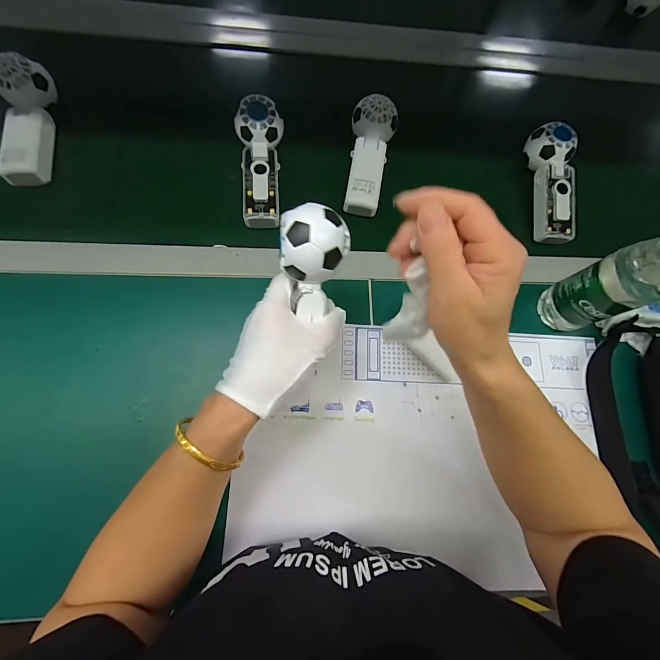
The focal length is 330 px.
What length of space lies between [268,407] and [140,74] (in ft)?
2.327

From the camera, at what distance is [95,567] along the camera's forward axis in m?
0.234

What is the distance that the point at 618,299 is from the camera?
333 millimetres

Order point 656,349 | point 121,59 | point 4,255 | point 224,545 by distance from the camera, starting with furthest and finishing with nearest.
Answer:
point 4,255 > point 121,59 > point 656,349 > point 224,545

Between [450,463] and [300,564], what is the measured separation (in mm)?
227

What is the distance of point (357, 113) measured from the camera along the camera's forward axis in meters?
0.452

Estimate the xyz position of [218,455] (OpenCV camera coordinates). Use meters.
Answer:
(-0.083, 0.093, 0.243)

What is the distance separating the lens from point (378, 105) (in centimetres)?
44.1

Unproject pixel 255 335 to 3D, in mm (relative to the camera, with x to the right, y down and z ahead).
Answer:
(-58, 4, 253)

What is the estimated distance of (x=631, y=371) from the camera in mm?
425

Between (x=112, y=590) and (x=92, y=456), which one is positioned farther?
(x=92, y=456)

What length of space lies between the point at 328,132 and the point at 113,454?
804mm

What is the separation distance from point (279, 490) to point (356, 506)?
84 mm

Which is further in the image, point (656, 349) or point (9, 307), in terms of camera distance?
point (9, 307)

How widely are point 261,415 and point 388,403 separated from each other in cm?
18.5

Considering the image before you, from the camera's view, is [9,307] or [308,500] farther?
[9,307]

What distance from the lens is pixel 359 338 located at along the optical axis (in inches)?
15.77

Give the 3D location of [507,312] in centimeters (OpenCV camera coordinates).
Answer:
(11.1, -1.1, 20.5)

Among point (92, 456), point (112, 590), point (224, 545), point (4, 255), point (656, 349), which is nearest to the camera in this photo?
point (112, 590)

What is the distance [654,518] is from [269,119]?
65.0cm

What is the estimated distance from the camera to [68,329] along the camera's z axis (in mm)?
673

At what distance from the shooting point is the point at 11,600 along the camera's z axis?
39.4 centimetres

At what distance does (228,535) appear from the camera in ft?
1.088
